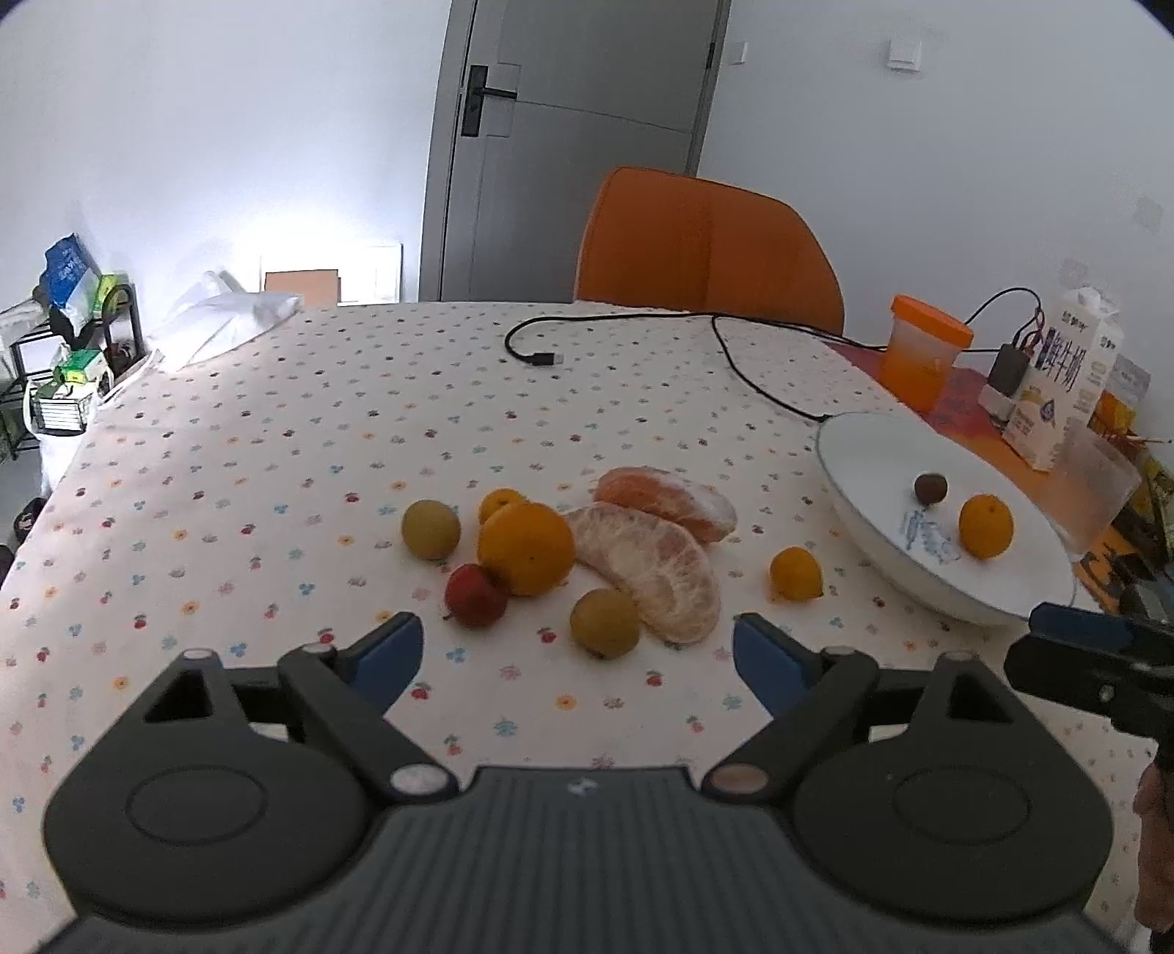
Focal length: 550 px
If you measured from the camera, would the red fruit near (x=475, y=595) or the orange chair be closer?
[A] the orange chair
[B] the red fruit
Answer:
B
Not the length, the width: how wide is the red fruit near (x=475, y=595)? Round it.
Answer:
1 inch
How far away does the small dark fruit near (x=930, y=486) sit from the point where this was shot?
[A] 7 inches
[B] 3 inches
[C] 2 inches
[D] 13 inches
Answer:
D
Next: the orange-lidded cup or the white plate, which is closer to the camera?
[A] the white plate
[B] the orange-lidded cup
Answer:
A
